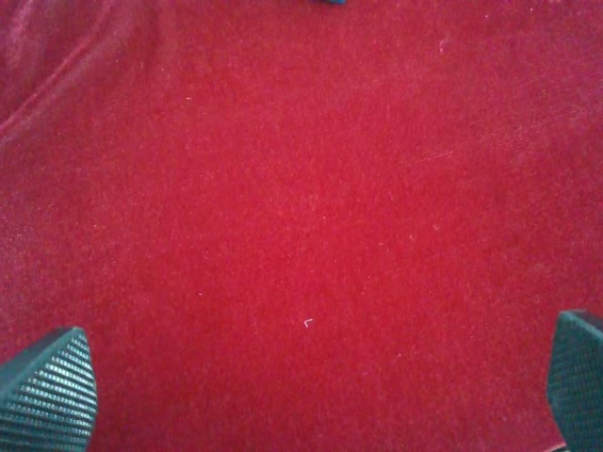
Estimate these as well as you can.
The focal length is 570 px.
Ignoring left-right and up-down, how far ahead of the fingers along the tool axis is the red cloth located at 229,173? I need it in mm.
About 251 millimetres

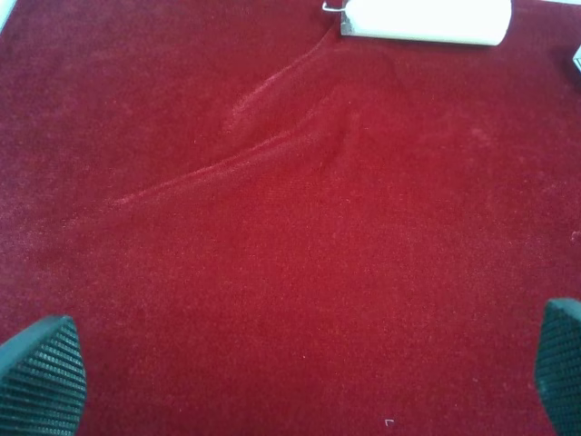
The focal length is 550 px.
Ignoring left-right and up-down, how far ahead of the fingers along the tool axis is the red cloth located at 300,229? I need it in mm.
About 283 millimetres

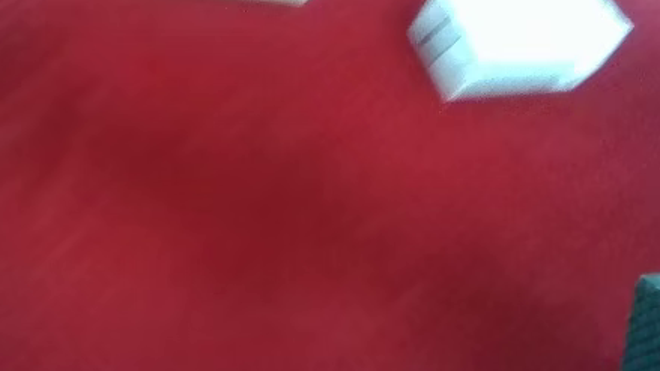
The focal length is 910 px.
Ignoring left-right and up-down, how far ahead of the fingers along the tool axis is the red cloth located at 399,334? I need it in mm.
About 291 millimetres

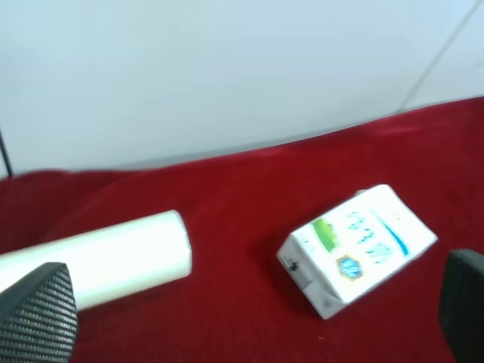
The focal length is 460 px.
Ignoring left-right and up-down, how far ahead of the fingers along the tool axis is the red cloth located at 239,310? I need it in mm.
About 178 millimetres

